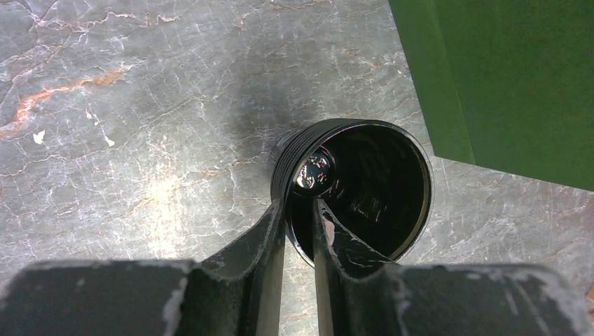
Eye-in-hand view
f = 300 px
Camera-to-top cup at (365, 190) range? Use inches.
Depth: 8.8 in.
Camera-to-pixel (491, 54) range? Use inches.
Depth: 8.1 in.
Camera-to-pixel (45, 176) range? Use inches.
Depth: 9.2 in.
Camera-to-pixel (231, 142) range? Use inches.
Depth: 10.5 in.
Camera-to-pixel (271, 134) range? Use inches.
Depth: 10.8 in.
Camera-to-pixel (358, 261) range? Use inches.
Depth: 3.0 in.
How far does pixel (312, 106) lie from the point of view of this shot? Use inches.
It's 11.0 in away.
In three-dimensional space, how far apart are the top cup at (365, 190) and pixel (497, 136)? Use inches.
Roughly 4.5 in.
